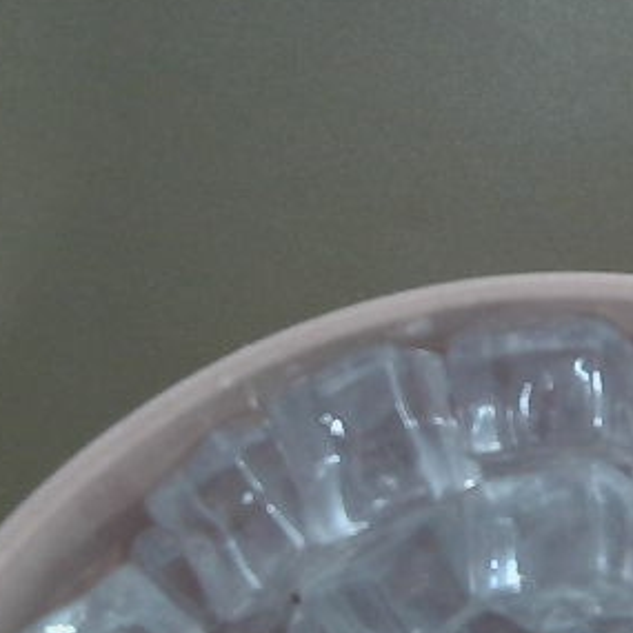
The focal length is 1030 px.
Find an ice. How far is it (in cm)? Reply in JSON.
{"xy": [549, 385], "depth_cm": 16.8}
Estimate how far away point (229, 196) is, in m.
0.230
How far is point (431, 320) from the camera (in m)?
0.171
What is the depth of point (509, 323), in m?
0.170
